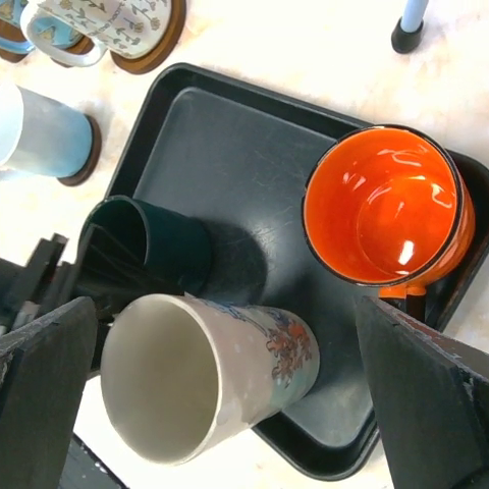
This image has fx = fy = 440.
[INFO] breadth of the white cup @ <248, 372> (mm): 83
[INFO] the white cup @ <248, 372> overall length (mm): 143
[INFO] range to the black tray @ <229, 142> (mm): 408
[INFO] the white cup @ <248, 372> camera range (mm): 238
